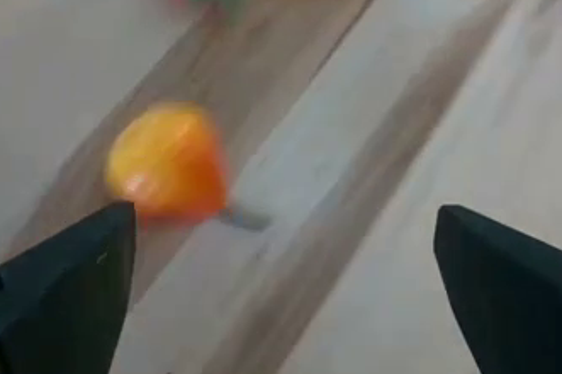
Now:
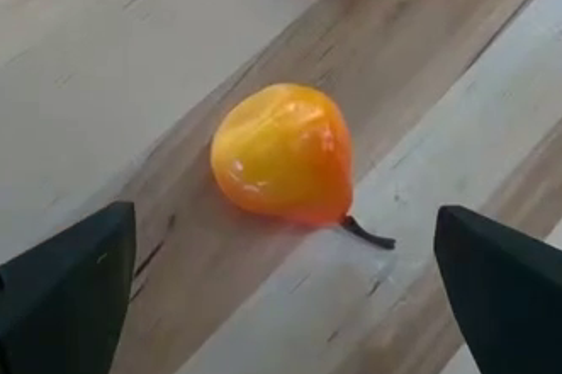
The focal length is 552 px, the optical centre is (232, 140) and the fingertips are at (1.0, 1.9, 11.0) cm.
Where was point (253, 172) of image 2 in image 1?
[142, 183]
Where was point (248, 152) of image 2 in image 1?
[138, 166]
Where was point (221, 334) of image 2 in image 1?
[137, 312]
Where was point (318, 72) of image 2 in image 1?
[196, 87]
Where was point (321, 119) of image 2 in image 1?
[193, 134]
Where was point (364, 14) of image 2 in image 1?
[229, 36]
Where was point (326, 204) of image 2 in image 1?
[206, 200]
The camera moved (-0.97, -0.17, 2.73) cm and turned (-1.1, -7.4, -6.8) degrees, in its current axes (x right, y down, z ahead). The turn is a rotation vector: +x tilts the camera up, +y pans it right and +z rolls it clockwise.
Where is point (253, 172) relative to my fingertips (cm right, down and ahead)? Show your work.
Same point in image 1: (142, 183)
Lens distortion: small
With the camera's turn undone = (142, 183) rotated by (1.1, 7.4, 6.8) degrees = (210, 165)
Parallax in x = 210 - 253 = -43 px
Pixels from centre = 210 - 232 = -22 px
Depth = (focal length · move right - pixels from centre · move ahead) / parallax = (552 · (-0.97) - (-22) · 2.73) / (-43) = (-535.44 - (-60.06)) / (-43) = -475.38 / (-43) = 11.1 cm
Right of the camera = (x - centre x) · depth / focal length = (253 - 232) · 11.1 / 552 = 0.4 cm
Down from the camera = (y - centre y) · depth / focal length = (172 - 140) · 11.1 / 552 = 0.6 cm
Offset = (right, down, depth) - fingertips = (0.4, 0.6, 11.1) - (1.0, 1.9, 11.0) = (-0.6, -1.3, 0.1) cm
If I closed now, would that point be between the fingertips? maybe
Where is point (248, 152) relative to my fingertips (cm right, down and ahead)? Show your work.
Same point in image 1: (138, 166)
Lens distortion: small
With the camera's turn undone = (138, 166) rotated by (1.1, 7.4, 6.8) degrees = (208, 148)
Parallax in x = 208 - 248 = -40 px
Pixels from centre = 208 - 232 = -24 px
Depth = (focal length · move right - pixels from centre · move ahead) / parallax = (552 · (-0.97) - (-24) · 2.73) / (-40) = (-535.44 - (-65.52)) / (-40) = -469.92 / (-40) = 11.7 cm
Right of the camera = (x - centre x) · depth / focal length = (248 - 232) · 11.7 / 552 = 0.3 cm
Down from the camera = (y - centre y) · depth / focal length = (152 - 140) · 11.7 / 552 = 0.3 cm
Offset = (right, down, depth) - fingertips = (0.3, 0.3, 11.7) - (1.0, 1.9, 11.0) = (-0.7, -1.6, 0.7) cm
If I closed now, would that point be between the fingertips? maybe
